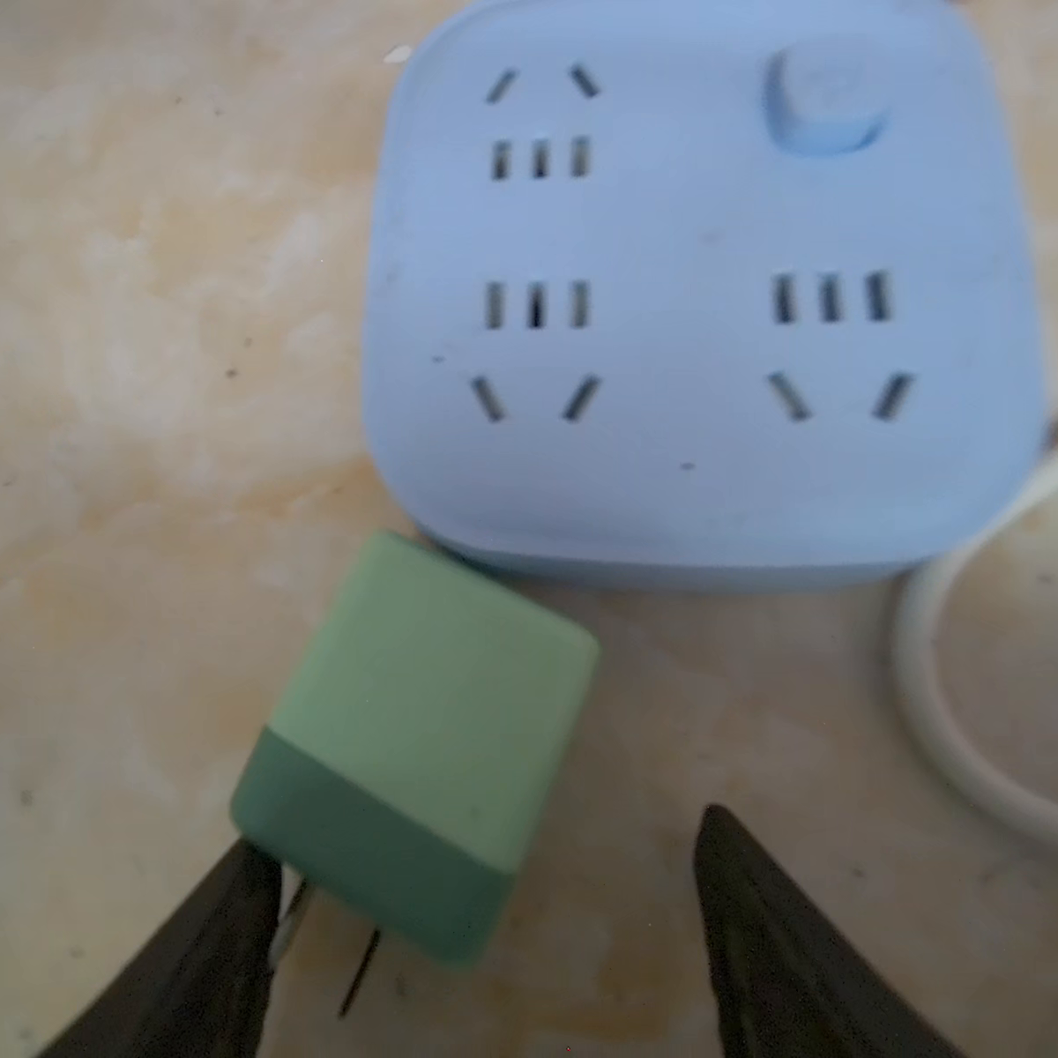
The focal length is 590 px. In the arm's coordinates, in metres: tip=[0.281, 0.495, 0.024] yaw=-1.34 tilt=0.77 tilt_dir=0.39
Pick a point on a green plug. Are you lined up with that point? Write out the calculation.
Green plug: at (421, 741)
Where the gripper would land if it went straight down: (475, 854)
Gap right in the picture ≈ -0.005 m
Gap up in the picture ≈ 0.017 m
Picture right, in the arm's axes = (cos(yaw), sin(yaw)) = (cos(-1.34), sin(-1.34)) = (0.229, -0.973)
Picture up, in the arm's axes = (-sin(yaw), cos(yaw)) = (0.973, 0.229)
Move = gap right × picture right + gap up × picture up = -0.005 × (0.229, -0.973) + 0.017 × (0.973, 0.229) = (0.015, 0.009) m
New position = tip + move = (0.281, 0.495) + (0.015, 0.009) = (0.296, 0.504) m
Distance to move = √(0.015² + 0.009²) = 0.017 m
Lined up (within 0.02 m)? 0.017 < 0.02, so yes
